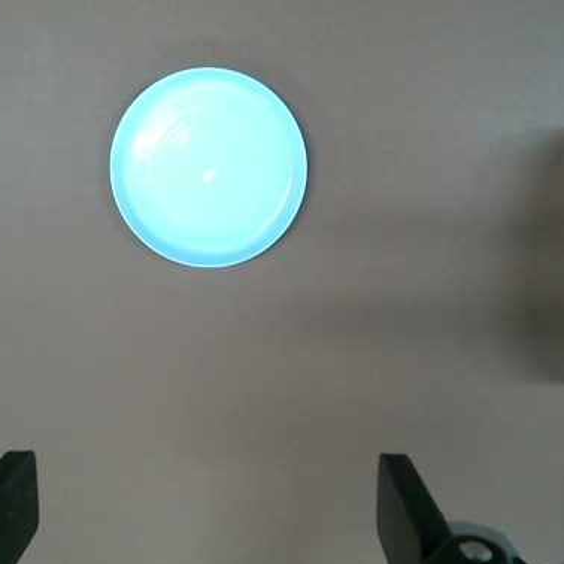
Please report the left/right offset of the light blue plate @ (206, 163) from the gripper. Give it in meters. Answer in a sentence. For the fingers to line up with the light blue plate @ (206, 163), the hand should shift 0.026 m left.
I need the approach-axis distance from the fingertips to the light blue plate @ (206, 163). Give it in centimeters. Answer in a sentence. The gripper's remaining advance to be level with the light blue plate @ (206, 163) is 40.1 cm.
